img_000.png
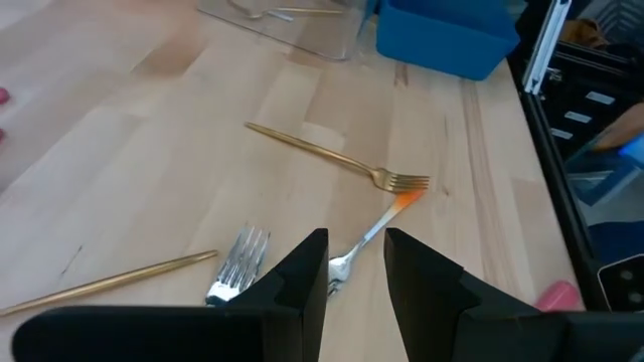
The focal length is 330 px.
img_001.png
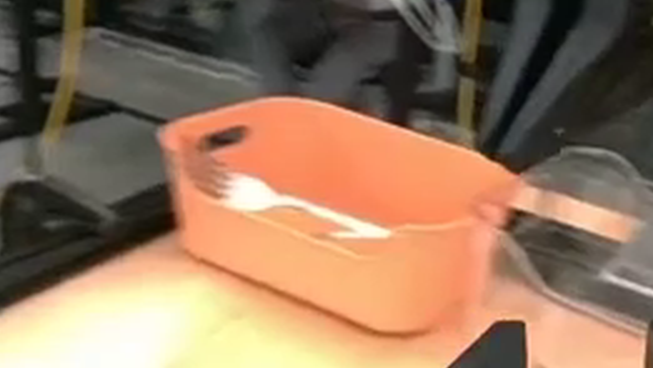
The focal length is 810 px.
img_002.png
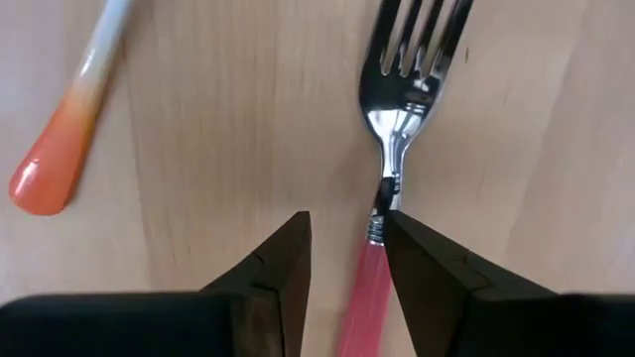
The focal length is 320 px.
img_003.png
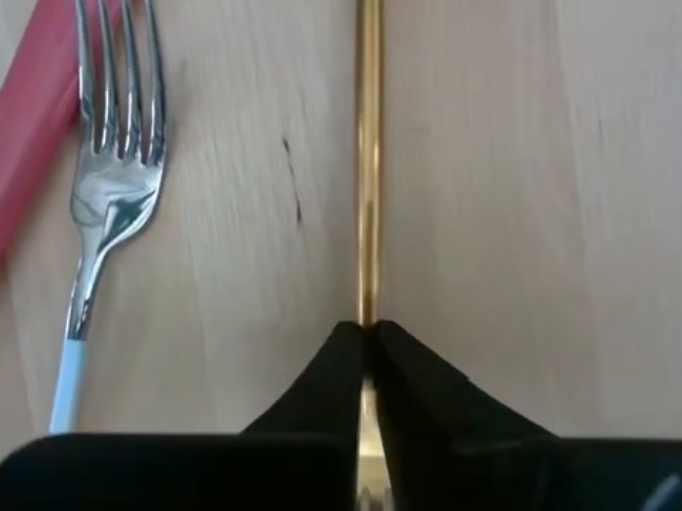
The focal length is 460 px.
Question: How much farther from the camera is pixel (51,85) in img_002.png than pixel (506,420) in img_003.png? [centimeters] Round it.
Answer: 4

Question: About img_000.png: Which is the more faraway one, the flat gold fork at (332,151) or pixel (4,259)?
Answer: flat gold fork at (332,151)

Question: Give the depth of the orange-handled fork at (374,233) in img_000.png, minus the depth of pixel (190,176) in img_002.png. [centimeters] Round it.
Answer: 16

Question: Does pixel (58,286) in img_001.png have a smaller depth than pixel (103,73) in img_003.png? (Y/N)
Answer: N.

